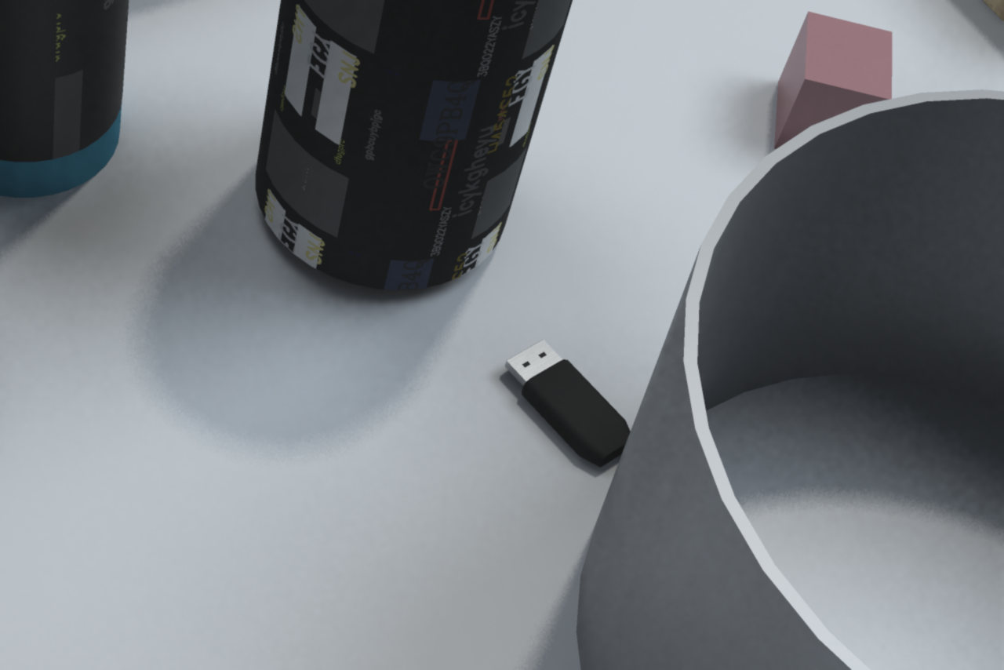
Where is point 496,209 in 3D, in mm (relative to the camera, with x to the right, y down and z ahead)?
(-2, -35, 551)

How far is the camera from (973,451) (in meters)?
0.564

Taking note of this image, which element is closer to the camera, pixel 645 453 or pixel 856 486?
pixel 645 453

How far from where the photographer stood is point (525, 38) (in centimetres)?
49.1

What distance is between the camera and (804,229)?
1.653ft

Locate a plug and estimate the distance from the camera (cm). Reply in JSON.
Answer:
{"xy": [569, 404], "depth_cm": 54.2}

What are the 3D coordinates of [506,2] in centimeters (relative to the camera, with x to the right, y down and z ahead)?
(0.1, -8.0, 47.6)

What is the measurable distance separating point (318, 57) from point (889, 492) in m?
0.198

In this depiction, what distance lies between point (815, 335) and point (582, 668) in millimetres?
121

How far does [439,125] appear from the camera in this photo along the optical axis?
0.505 metres

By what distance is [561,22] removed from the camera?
504mm

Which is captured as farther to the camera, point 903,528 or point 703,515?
point 903,528

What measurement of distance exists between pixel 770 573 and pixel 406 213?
0.181 m

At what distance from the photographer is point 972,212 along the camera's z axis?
522mm

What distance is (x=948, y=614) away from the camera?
527 millimetres

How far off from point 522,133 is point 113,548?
15.3 cm

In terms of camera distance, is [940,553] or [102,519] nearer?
[102,519]

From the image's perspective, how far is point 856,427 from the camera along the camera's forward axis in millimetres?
561
